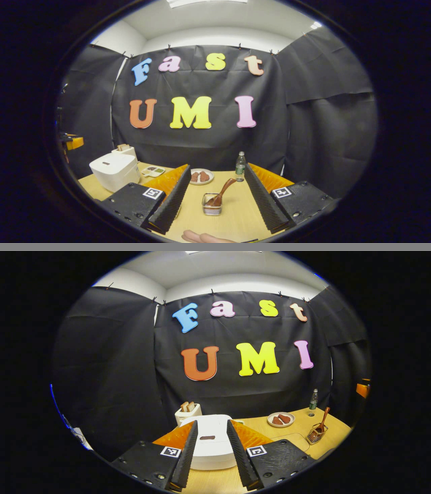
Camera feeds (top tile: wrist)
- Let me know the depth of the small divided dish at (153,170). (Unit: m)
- 0.635 metres
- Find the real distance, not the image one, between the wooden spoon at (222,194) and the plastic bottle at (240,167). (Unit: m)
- 0.284 metres
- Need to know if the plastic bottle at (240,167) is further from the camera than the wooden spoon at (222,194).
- yes
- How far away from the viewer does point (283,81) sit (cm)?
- 91.0 centimetres
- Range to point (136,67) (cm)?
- 78.9 centimetres
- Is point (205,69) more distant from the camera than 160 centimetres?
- no
